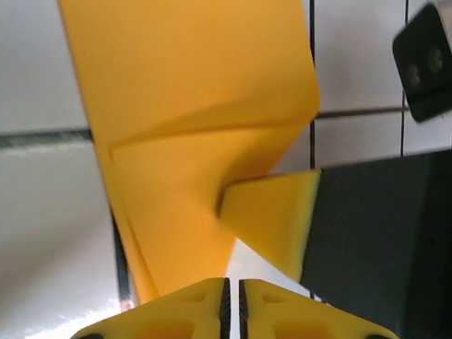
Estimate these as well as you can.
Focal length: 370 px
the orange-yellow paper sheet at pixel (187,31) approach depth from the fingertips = 6.1 centimetres
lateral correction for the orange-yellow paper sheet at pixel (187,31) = Left
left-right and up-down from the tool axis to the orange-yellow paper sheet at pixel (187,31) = 1.6 centimetres left, 5.7 centimetres up
